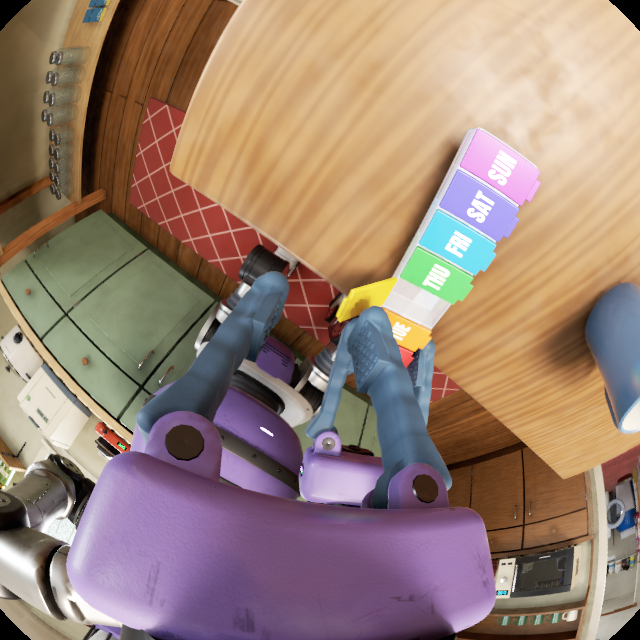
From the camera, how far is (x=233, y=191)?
0.583 ft

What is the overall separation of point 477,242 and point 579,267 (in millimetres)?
104

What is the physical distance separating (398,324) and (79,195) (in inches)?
71.72

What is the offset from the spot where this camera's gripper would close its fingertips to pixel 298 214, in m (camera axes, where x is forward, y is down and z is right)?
(0.041, -0.073, -0.016)

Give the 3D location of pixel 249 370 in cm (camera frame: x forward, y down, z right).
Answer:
(66.8, 13.5, -18.8)

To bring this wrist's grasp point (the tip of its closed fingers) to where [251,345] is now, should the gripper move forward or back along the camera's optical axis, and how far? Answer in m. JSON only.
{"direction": "back", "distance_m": 0.034}

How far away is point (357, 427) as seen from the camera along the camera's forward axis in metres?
1.32

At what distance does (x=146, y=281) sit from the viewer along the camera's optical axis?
1.10 m

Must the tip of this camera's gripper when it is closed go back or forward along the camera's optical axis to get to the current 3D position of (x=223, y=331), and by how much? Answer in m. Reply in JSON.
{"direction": "back", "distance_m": 0.049}

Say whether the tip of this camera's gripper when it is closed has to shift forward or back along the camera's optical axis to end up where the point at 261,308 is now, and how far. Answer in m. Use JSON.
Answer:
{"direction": "back", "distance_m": 0.033}

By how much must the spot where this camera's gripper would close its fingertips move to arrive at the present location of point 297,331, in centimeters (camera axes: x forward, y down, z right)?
(125.5, 6.5, -12.1)

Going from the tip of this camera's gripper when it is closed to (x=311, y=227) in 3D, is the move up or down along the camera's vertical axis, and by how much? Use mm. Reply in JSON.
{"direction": "up", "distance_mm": 64}

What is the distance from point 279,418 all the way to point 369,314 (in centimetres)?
45.7

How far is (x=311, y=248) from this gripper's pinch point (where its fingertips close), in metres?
0.08

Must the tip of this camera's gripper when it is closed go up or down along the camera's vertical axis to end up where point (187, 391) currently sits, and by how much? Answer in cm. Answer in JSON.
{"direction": "down", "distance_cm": 2.3}

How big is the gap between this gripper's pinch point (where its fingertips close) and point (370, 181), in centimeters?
9.1

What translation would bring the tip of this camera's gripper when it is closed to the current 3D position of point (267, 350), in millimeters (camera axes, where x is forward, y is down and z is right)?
(610, 92, -153)

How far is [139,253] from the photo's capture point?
3.775ft

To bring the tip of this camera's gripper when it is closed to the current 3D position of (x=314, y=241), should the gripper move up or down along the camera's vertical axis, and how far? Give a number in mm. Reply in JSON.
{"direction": "up", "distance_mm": 55}

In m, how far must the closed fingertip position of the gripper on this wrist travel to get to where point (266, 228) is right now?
0.10
